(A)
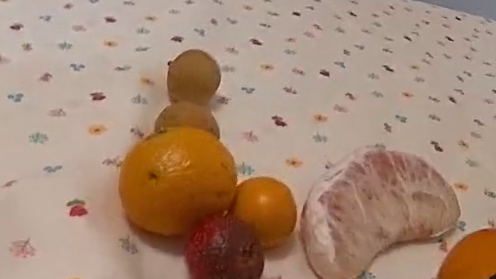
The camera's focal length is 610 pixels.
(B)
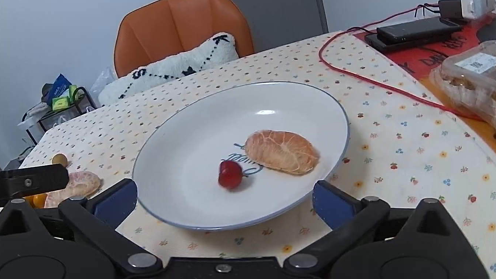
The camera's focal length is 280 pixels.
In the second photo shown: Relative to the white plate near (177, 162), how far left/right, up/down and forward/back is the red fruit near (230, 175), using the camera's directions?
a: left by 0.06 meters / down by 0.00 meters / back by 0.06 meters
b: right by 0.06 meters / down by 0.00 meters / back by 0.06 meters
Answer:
b
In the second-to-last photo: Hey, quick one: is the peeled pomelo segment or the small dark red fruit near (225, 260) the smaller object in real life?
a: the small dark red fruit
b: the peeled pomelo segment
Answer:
a
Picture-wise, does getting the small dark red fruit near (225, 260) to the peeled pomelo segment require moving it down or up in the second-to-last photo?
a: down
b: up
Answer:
b
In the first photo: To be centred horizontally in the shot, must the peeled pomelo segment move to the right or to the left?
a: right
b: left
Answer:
b
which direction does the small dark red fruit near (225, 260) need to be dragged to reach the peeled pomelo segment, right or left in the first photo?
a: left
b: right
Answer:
b
